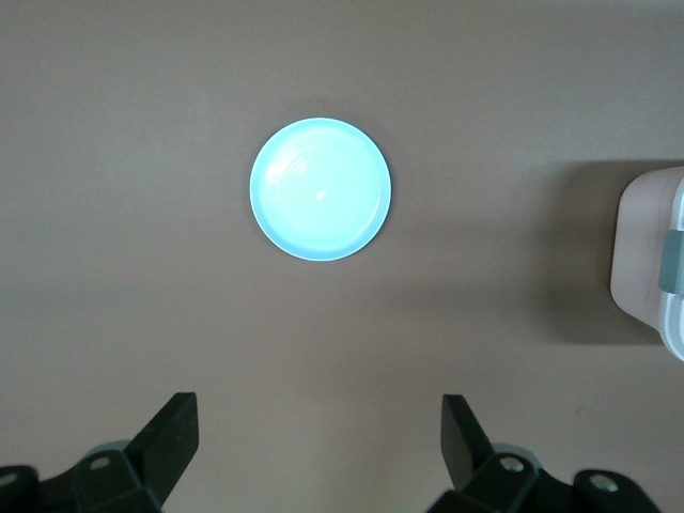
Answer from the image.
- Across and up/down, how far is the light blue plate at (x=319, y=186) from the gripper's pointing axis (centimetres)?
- left: 2.6 centimetres, up: 12.7 centimetres
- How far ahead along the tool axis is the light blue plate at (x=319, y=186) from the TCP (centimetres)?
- 40.1 centimetres
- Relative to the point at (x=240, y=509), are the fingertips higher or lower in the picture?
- higher
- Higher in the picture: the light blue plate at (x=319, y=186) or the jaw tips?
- the light blue plate at (x=319, y=186)
